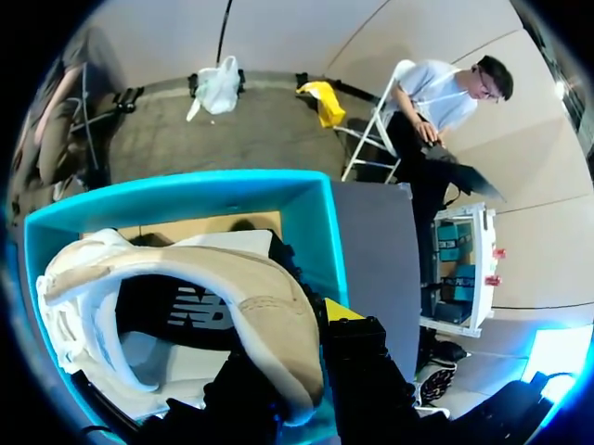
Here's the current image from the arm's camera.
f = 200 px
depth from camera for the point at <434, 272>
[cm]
It's roughly 111.2 cm from the lens.

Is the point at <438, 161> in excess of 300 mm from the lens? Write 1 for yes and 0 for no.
1

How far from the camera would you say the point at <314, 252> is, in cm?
Roughly 18.9 cm.

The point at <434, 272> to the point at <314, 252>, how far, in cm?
About 127.7 cm apart.

